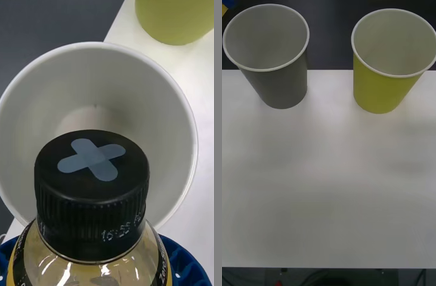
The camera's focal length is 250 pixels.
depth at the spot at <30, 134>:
33.5 cm.
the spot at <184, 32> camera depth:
41.4 cm.
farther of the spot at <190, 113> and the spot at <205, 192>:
The spot at <205, 192>.
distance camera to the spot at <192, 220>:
47.8 cm.
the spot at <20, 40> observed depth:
119.7 cm.
